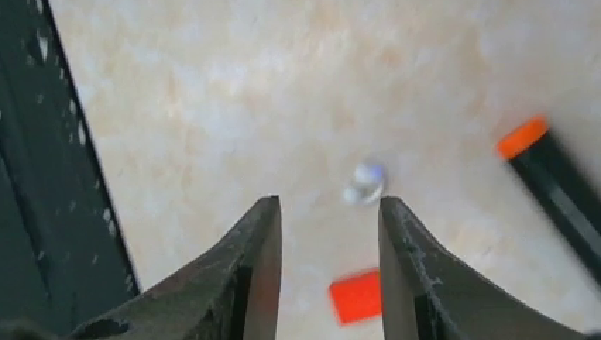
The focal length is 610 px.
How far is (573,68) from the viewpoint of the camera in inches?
13.62

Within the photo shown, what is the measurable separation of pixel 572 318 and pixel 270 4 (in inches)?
10.63

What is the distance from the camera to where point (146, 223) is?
0.425 metres

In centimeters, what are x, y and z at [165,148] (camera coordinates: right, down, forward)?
(-8.9, -1.5, 41.4)

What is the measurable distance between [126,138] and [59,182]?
58mm

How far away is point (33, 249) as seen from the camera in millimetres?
443

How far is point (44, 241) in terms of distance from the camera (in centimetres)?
44.2

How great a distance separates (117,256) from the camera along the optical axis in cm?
43.2

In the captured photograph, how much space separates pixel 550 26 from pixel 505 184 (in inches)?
3.87

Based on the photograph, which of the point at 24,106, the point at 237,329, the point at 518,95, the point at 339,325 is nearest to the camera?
the point at 237,329

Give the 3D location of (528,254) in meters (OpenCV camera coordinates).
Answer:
(0.140, 0.052, 0.369)

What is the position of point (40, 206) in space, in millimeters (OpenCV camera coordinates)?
(-179, 25, 439)

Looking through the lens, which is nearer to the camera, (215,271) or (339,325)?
(215,271)

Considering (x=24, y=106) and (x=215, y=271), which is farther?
(x=24, y=106)

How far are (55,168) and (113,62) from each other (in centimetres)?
8.5

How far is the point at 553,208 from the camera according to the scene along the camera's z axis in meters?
0.332

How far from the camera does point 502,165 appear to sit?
0.364 meters

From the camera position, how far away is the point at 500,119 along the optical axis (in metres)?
0.360

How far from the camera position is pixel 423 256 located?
10.3 cm

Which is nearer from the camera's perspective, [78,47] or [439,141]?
[439,141]

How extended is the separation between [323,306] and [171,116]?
0.524ft

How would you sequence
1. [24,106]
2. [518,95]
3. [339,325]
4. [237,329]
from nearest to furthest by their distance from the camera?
[237,329], [518,95], [339,325], [24,106]

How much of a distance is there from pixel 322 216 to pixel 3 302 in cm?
23.9
